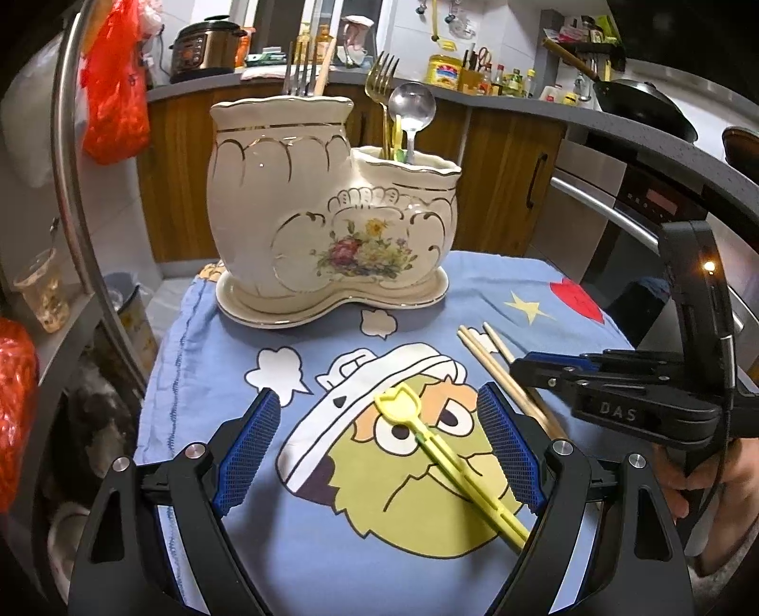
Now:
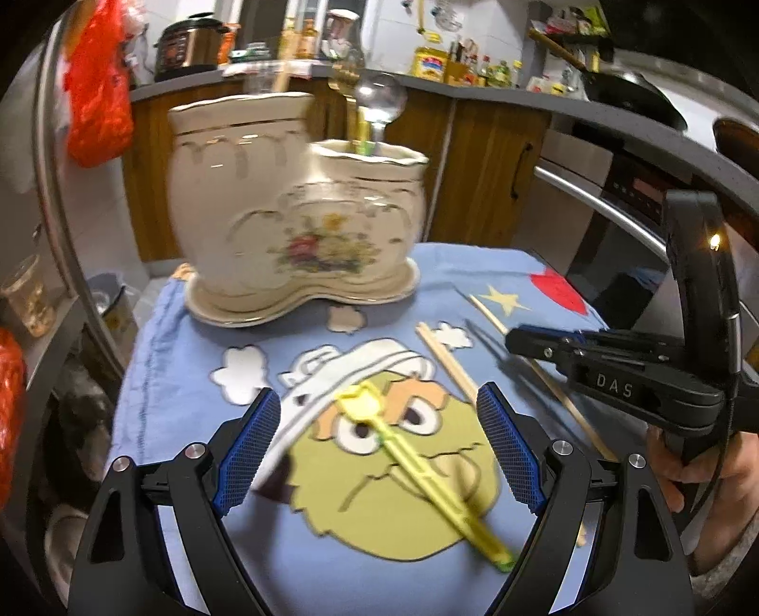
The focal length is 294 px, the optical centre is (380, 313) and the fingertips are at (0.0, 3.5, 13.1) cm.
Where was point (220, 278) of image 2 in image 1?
[257, 279]
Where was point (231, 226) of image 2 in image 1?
[273, 228]
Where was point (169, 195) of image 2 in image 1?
[208, 194]
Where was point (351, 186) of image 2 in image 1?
[391, 193]
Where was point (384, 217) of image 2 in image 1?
[423, 224]
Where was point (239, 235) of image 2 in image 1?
[280, 237]
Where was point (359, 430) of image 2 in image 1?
[397, 431]
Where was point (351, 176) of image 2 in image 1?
[391, 183]
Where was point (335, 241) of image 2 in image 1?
[375, 246]
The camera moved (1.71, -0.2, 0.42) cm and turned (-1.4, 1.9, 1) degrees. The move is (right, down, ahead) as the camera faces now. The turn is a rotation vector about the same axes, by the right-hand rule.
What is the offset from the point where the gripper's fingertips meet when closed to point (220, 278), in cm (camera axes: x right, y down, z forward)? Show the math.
Same point in image 1: (257, 279)
Lens distortion: too large to triangulate
Estimated depth ≈ 15.4 cm
Right of the camera ≈ -9.4 cm
Down from the camera ≈ -2.0 cm
From the fingertips = (right, down, depth) − fingertips = (-9.4, -2.0, 15.4) − (0.0, 3.5, 13.1) = (-9.4, -5.5, 2.3) cm
Between the fingers? no
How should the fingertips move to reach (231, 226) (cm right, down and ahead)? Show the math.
Same point in image 1: (273, 228)
Lens distortion: too large to triangulate
Estimated depth ≈ 13.0 cm
Right of the camera ≈ -7.5 cm
Down from the camera ≈ -4.4 cm
From the fingertips = (right, down, depth) − fingertips = (-7.5, -4.4, 13.0) − (0.0, 3.5, 13.1) = (-7.5, -7.9, -0.1) cm
Between the fingers? no
